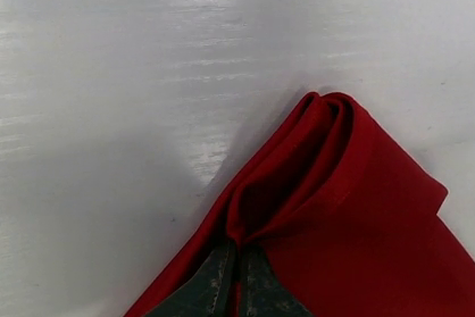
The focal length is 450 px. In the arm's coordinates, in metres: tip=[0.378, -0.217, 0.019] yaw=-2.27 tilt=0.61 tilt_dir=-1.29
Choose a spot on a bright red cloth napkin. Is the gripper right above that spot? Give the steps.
Bright red cloth napkin: pixel (339, 207)
Where the gripper would land: (232, 241)
Offset right in the picture ≈ 0.036 m
Offset up in the picture ≈ 0.011 m
Picture right, in the arm's axes = (cos(yaw), sin(yaw)) = (cos(-2.27), sin(-2.27)) = (-0.644, -0.765)
Picture up, in the arm's axes = (-sin(yaw), cos(yaw)) = (0.765, -0.644)
Move = offset right * picture right + offset up * picture up = 0.036 * (-0.644, -0.765) + 0.011 * (0.765, -0.644) = (-0.015, -0.035) m
New position = tip + move = (0.378, -0.217) + (-0.015, -0.035) = (0.363, -0.252) m
Distance to move = sqrt((-0.015)^2 + (-0.035)^2) = 0.038 m
Lined up (within 0.02 m)? 0.038 >= 0.02, so no
